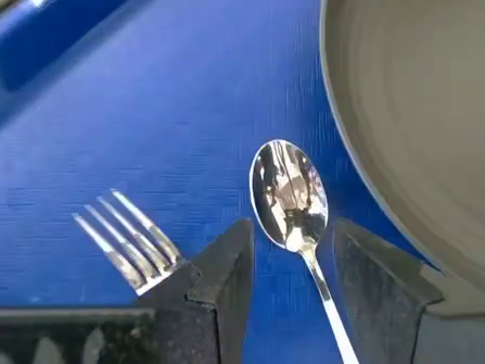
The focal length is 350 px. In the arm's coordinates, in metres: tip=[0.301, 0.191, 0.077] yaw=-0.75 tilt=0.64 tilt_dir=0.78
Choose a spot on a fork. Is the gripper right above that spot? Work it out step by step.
Fork: at (148, 273)
Where the gripper would land: (279, 250)
Offset right in the picture ≈ -0.068 m
Offset up in the picture ≈ -0.011 m
Picture right, in the arm's axes = (cos(yaw), sin(yaw)) = (cos(-0.75), sin(-0.75)) = (0.732, -0.682)
Picture up, in the arm's axes = (-sin(yaw), cos(yaw)) = (0.682, 0.732)
Move = offset right × picture right + offset up × picture up = -0.068 × (0.732, -0.682) + (-0.011) × (0.682, 0.732) = (-0.057, 0.038) m
Target = tip + move = (0.301, 0.191) + (-0.057, 0.038) = (0.244, 0.229) m
Distance to move = √((-0.057)² + 0.038²) = 0.069 m
Lined up (within 0.02 m)? 0.069 ≥ 0.02, so no
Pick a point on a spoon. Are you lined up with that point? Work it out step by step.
Spoon: at (290, 195)
Where the gripper would land: (279, 250)
Offset right in the picture ≈ 0.006 m
Offset up in the picture ≈ 0.026 m
Picture right, in the arm's axes = (cos(yaw), sin(yaw)) = (cos(-0.75), sin(-0.75)) = (0.732, -0.682)
Picture up, in the arm's axes = (-sin(yaw), cos(yaw)) = (0.682, 0.732)
Move = offset right × picture right + offset up × picture up = 0.006 × (0.732, -0.682) + 0.026 × (0.682, 0.732) = (0.022, 0.015) m
Target = tip + move = (0.301, 0.191) + (0.022, 0.015) = (0.323, 0.206) m
Distance to move = √(0.022² + 0.015²) = 0.027 m
Lined up (within 0.02 m)? 0.027 ≥ 0.02, so no
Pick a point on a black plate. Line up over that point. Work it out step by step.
Black plate: at (476, 136)
Where the gripper would land: (279, 250)
Offset right in the picture ≈ 0.113 m
Offset up in the picture ≈ 0.061 m
Picture right, in the arm's axes = (cos(yaw), sin(yaw)) = (cos(-0.75), sin(-0.75)) = (0.732, -0.682)
Picture up, in the arm's axes = (-sin(yaw), cos(yaw)) = (0.682, 0.732)
Move = offset right × picture right + offset up × picture up = 0.113 × (0.732, -0.682) + 0.061 × (0.682, 0.732) = (0.124, -0.032) m
Target = tip + move = (0.301, 0.191) + (0.124, -0.032) = (0.425, 0.159) m
Distance to move = √(0.124² + (-0.032)²) = 0.128 m
Already lined up (within 0.02 m)? 0.128 ≥ 0.02, so no
